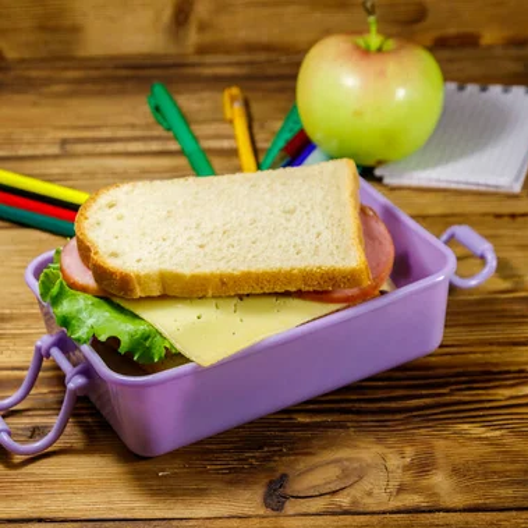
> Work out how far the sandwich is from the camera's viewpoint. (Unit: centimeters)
Around 70.2 cm
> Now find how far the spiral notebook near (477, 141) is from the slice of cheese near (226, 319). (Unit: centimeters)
Around 28.6 cm
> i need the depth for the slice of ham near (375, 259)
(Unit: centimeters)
Around 74.1 cm
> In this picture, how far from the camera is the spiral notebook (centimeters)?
Around 93.3 cm
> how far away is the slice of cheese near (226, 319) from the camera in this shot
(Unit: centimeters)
Around 68.8 cm
